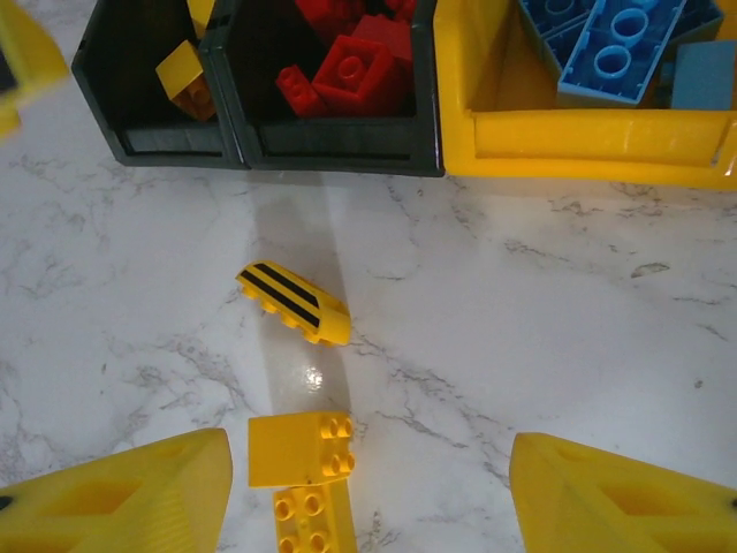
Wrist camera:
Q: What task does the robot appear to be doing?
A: Sorting toy bricks into bins by colour
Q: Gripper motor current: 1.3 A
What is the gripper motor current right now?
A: 1.3 A
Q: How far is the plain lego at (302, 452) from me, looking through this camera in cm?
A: Approximately 20.4 cm
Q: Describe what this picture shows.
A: A few yellow toy bricks, one with black stripes, lie on a white marbled surface between two yellow gripper fingers, with bins of yellow, red and blue bricks behind them.
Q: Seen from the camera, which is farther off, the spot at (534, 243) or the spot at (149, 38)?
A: The spot at (149, 38)
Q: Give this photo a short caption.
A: Toy bricks and bins on a marbled surface
